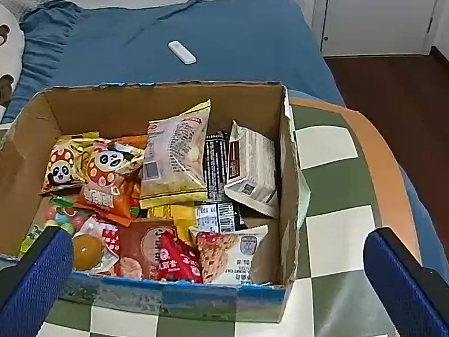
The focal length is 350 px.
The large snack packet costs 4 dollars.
Input: Identify the one closer to the camera: the white remote @ (x=181, y=53) or the open cardboard box @ (x=2, y=186). Tell me briefly.
Output: Looks like the open cardboard box.
Input: Measure how far the white packet @ (x=252, y=169) and the round orange jelly @ (x=85, y=251) are from each other. Use m. A rough figure will do. Tell me briefly.
Output: Close to 0.21 meters.
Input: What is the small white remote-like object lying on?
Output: It is lying on the blue bedding.
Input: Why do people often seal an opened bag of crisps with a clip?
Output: A clip keeps out moist air so the crisps stay crunchy for longer.
Input: How far should the jaws open to grab the white packet @ (x=252, y=169) in m? A rough figure will do. Tell me briefly.
Output: Around 0.06 meters, I'd say.
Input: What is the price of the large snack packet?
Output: The large snack packet costs 4 dollars.
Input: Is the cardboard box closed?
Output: No, it's open.
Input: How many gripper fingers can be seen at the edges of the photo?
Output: Two gripper fingers.
